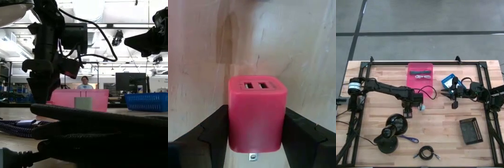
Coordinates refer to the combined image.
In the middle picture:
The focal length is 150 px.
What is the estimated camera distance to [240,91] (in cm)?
8.1

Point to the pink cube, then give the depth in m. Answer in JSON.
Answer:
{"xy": [257, 116], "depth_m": 0.085}

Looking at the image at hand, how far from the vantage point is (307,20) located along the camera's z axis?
4.05 inches

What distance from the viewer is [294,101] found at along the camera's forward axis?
12.1 centimetres

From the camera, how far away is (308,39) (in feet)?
0.351

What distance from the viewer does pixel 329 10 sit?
10.3cm

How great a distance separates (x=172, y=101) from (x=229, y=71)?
0.048 metres

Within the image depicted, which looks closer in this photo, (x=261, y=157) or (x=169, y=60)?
(x=169, y=60)

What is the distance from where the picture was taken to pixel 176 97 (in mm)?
105

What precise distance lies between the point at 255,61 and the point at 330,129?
3.56 inches

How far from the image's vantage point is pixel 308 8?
0.100 meters

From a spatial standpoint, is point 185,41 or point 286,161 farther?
point 286,161

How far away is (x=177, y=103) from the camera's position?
0.349ft

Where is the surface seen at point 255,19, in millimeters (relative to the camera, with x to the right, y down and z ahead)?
(2, -41, 97)

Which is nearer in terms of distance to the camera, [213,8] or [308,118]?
[213,8]

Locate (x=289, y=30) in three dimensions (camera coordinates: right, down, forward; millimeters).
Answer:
(24, -36, 103)

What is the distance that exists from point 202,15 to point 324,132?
0.092 m
